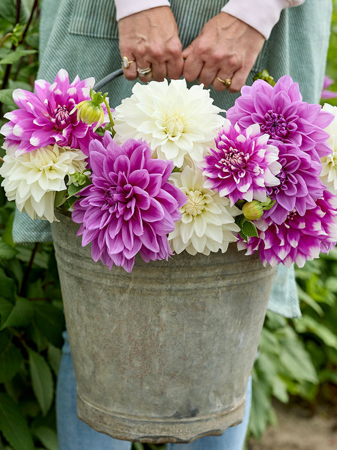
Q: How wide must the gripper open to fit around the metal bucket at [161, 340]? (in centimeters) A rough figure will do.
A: approximately 27 centimeters
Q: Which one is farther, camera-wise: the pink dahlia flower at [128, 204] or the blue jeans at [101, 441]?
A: the blue jeans
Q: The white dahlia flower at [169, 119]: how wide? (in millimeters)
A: approximately 125 millimeters
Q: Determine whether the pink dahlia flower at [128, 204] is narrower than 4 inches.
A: nope
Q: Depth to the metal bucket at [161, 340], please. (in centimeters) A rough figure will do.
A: approximately 103 centimeters
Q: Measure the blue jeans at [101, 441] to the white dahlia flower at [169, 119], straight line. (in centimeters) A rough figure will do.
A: approximately 59 centimeters
